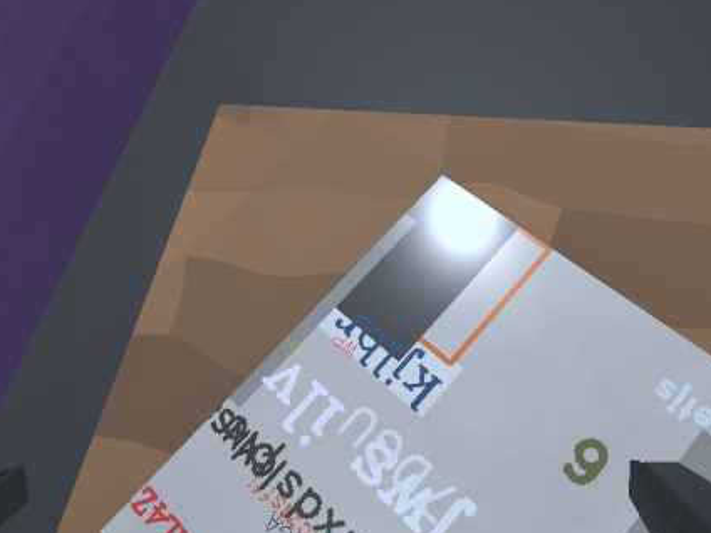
Prompt: What depth would a depth sensor at the camera report for point (604, 123)? Give it in mm. Roughly is fine.
Response: 225 mm

Prompt: Compared with the book at (433, 478), is point (119, 267) farther from the camera? Yes or no?
Response: yes

Prompt: Tell me how far into the scene point (67, 292) sits, measured from the camera. Give it in mm. Roughly is fine.
Response: 252 mm

Prompt: Which is nearer to us in this shot, point (482, 371) or point (371, 141)?
Response: point (482, 371)

Prompt: Measure point (148, 160) to the book at (433, 478), straight line. Give it in mm. Roughly is fine.
Response: 179 mm

Prompt: Please compute the straight-line distance between point (67, 292) and point (673, 121). Give it in mm. Roughly is fine.
Response: 229 mm

Prompt: How far back from the lens is point (673, 121)? Give it in mm. Roughly is fine.
Response: 219 mm

